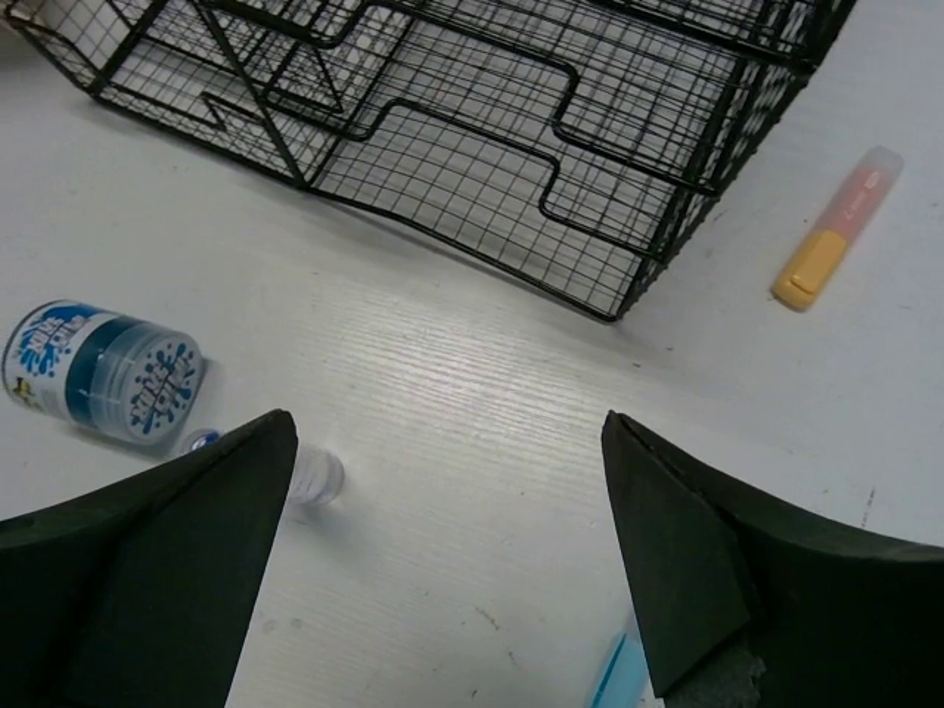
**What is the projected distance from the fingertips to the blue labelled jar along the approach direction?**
That'd be 9.4 centimetres.

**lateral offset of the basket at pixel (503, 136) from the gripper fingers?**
Maybe 2.5 centimetres to the right.

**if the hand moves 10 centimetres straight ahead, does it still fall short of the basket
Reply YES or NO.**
YES

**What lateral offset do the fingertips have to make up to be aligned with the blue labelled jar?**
Estimate: 17.6 centimetres to the left.

